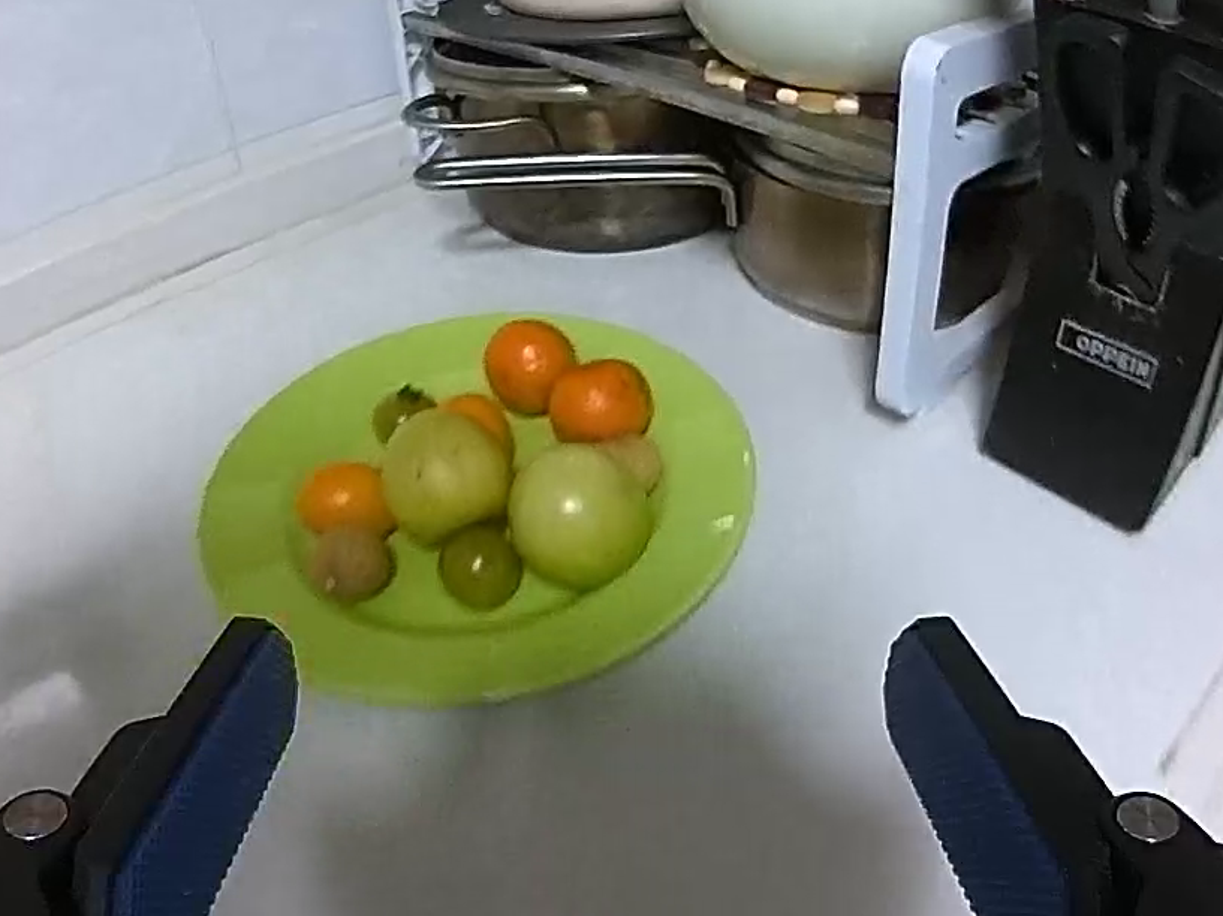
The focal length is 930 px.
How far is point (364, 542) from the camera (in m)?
0.32
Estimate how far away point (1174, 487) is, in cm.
33.4
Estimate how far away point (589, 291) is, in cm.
49.8
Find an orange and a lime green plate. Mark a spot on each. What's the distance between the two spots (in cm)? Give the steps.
Orange: at (607, 398), depth ~ 35.9 cm
Lime green plate: at (407, 648), depth ~ 29.2 cm
Offset in the image plane ~ 10.5 cm
Depth offset = 35.9 - 29.2 = 6.7 cm
Distance = sqrt(offset in the image plane**2 + depth offset**2) = sqrt(10.5**2 + 6.7**2) = 12.5 cm
